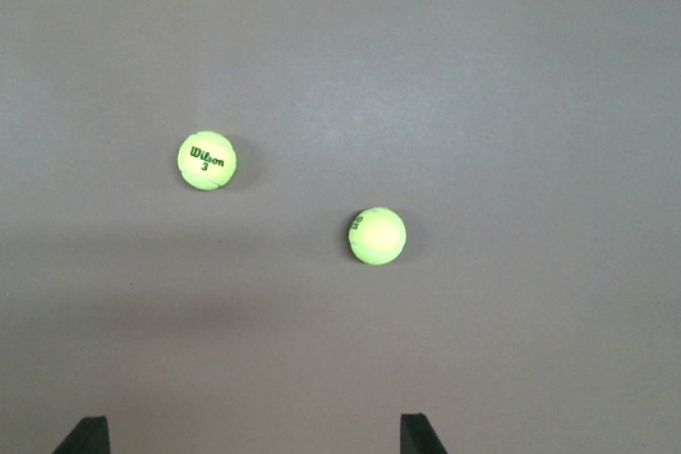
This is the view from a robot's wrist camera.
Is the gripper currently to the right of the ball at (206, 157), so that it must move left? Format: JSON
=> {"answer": true}
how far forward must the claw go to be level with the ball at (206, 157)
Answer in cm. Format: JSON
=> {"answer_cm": 41.4}
